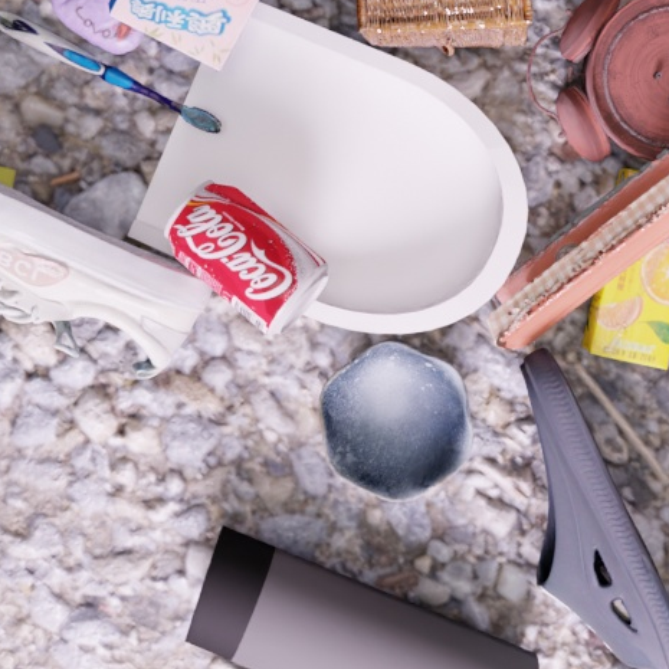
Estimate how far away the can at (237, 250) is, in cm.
89.9
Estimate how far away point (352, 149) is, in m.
0.905
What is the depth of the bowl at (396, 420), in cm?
93.5
